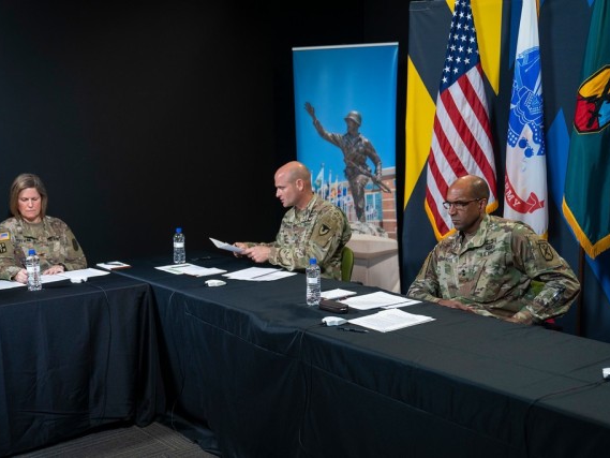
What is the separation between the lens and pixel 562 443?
1659 millimetres

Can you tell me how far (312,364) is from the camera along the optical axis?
95.8 inches

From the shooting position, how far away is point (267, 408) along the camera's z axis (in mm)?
2680

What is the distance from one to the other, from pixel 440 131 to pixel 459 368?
2.84 m

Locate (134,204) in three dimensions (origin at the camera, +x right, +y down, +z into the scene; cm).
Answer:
(-126, -18, 507)

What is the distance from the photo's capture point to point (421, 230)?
5081mm

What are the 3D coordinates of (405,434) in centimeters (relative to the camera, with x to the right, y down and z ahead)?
(30, 62, 207)

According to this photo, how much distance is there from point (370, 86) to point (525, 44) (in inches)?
53.4

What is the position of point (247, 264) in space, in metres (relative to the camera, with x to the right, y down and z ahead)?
(-0.35, 0.21, 4.11)

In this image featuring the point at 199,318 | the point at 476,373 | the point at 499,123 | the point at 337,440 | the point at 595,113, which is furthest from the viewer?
the point at 499,123

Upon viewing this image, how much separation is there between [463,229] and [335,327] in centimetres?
102

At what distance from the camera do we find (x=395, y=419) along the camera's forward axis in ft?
6.89

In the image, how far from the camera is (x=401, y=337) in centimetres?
236

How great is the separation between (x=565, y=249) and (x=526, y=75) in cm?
112

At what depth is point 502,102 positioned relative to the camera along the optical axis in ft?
15.3

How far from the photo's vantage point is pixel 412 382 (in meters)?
2.05

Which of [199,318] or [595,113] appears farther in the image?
[595,113]

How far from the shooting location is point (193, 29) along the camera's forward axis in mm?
5305

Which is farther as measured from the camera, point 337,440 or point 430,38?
point 430,38

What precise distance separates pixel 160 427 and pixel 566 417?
7.71 feet

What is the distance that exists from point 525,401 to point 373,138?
12.2 ft

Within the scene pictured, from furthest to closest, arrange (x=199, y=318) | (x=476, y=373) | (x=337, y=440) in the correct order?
(x=199, y=318), (x=337, y=440), (x=476, y=373)

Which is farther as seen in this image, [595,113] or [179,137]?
[179,137]
